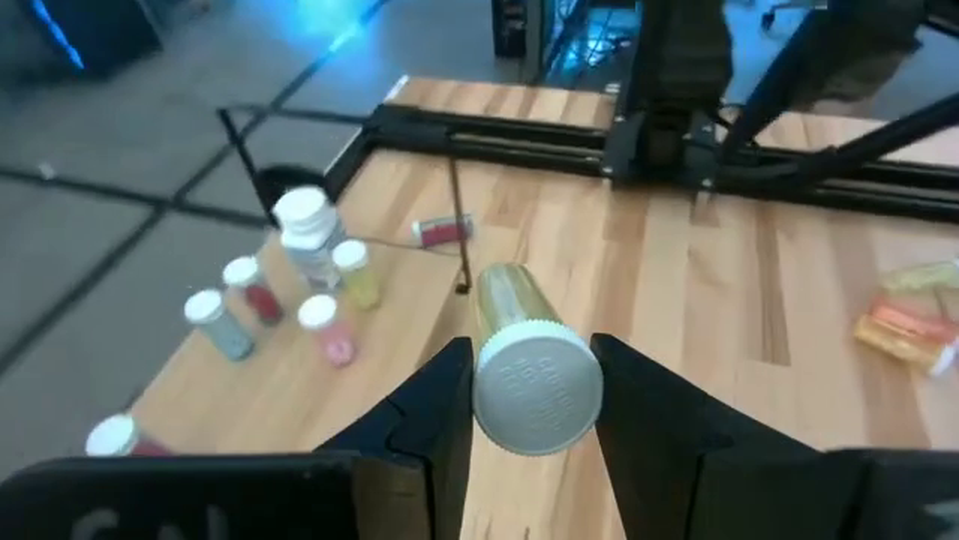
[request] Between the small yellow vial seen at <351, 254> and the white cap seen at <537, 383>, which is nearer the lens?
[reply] white cap
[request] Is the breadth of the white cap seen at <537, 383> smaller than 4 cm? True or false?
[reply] True.
